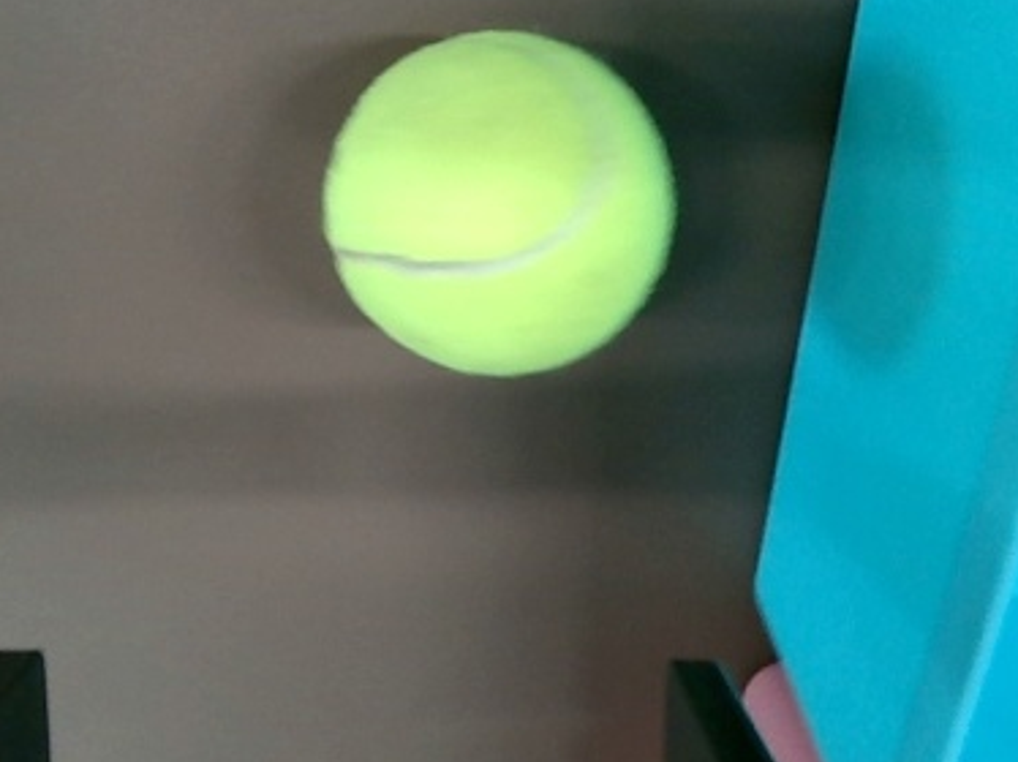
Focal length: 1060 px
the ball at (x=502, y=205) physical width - 65 mm.
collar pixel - Not in the image.
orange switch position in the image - Not in this picture.
